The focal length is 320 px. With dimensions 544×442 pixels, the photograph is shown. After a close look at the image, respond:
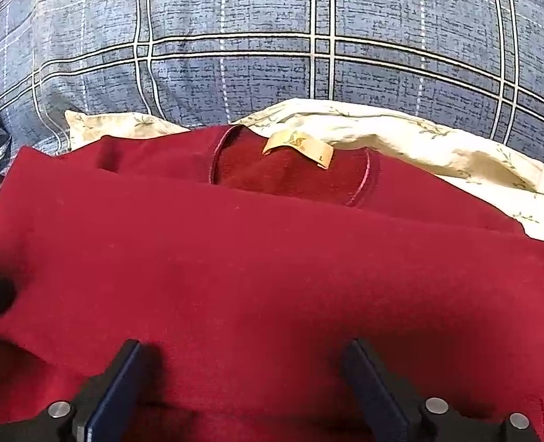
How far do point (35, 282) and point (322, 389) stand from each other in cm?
15.0

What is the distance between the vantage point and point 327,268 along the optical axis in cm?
12.6

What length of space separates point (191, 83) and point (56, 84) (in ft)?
0.512

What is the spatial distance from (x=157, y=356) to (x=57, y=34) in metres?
0.338

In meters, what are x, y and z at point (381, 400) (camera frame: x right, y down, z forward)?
(0.032, 0.049, 0.077)

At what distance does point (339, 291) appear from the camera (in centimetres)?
12.0

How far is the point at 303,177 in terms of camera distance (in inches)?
7.67

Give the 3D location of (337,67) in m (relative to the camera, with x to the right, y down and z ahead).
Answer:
(0.051, -0.116, 0.220)

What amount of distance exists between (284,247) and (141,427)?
9.2 centimetres

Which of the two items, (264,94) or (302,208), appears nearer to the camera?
(302,208)

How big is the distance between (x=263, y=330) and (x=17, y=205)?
0.584ft

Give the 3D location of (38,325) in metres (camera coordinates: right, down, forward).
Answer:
(-0.113, 0.048, 0.120)

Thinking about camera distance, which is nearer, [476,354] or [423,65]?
[476,354]

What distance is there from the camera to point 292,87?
235 mm

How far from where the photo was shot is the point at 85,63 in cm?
25.0

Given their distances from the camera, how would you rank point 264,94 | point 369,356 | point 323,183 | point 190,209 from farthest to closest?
1. point 264,94
2. point 323,183
3. point 190,209
4. point 369,356

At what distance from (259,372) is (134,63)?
0.267 meters

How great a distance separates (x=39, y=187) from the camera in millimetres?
171

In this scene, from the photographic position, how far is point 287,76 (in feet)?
0.759

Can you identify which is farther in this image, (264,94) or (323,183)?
(264,94)

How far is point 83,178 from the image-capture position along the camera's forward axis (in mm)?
176

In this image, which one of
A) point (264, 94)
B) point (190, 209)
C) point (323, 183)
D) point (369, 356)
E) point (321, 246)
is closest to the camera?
point (369, 356)

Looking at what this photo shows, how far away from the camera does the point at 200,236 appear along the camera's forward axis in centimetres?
14.1
